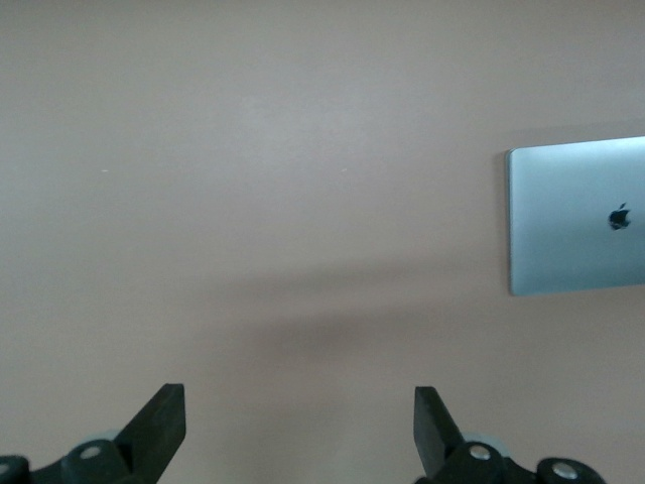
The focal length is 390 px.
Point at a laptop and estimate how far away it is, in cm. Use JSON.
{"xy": [576, 194], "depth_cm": 54.3}
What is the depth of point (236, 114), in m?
0.527
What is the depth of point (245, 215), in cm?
54.6
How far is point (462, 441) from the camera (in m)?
0.116
